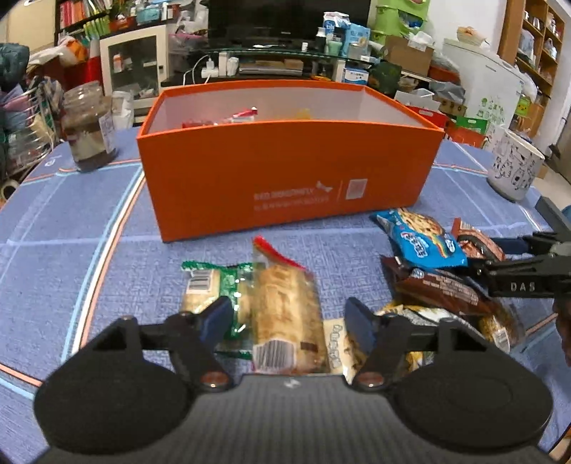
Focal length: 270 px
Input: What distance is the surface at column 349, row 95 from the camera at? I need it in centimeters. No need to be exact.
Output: 35 cm
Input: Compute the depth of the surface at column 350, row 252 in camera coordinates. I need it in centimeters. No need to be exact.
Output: 24 cm
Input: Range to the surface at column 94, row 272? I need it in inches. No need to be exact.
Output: 7 in
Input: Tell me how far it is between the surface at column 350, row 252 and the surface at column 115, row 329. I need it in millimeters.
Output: 201 mm
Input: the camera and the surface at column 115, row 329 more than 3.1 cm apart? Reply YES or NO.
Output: YES
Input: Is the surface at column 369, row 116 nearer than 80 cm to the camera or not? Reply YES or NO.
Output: YES
